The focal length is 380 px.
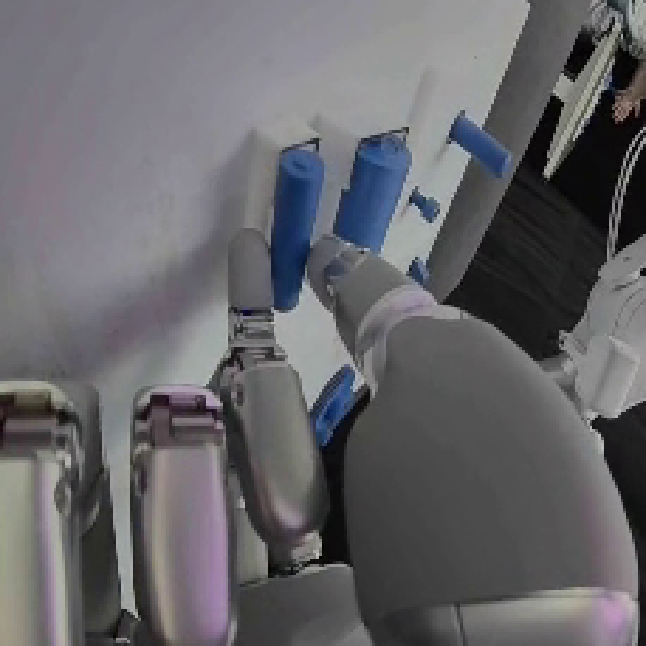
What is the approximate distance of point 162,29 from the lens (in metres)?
0.073

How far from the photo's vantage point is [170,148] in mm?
92

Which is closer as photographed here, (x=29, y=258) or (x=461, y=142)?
(x=29, y=258)

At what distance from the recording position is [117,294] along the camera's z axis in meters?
0.102

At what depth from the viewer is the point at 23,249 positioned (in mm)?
71

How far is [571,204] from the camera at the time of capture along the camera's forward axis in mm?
2071

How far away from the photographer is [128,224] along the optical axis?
0.094 metres

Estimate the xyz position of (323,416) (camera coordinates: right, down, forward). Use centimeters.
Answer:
(0.0, 7.1, 35.7)

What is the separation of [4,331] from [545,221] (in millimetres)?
2295

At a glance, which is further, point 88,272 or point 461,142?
point 461,142

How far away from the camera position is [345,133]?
0.419ft

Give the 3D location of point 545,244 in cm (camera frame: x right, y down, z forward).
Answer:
(116.1, -34.3, 177.3)

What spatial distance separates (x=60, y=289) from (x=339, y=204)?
4.04 inches

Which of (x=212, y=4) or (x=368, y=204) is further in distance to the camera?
(x=368, y=204)

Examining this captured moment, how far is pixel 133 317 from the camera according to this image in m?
0.112

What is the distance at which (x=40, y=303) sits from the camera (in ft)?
0.268

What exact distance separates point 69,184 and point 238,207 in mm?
60

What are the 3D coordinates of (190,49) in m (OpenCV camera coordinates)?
(-0.032, -0.054, 0.081)

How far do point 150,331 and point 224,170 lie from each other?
0.050 meters

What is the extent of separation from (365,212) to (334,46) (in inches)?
2.05

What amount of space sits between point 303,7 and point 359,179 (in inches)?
2.15

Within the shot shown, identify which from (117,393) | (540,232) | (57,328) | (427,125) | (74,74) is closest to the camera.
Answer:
(74,74)

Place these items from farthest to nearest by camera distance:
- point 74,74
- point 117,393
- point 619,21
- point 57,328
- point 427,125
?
1. point 619,21
2. point 427,125
3. point 117,393
4. point 57,328
5. point 74,74
